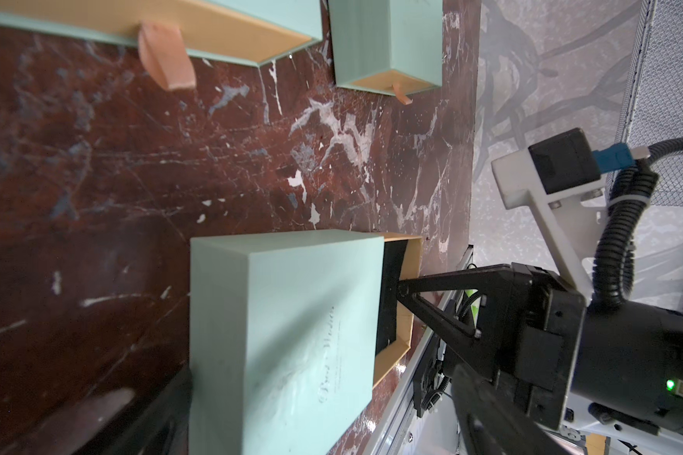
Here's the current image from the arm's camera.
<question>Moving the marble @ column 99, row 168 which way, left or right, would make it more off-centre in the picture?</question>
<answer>Left</answer>
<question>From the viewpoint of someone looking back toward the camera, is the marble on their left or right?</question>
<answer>Right</answer>
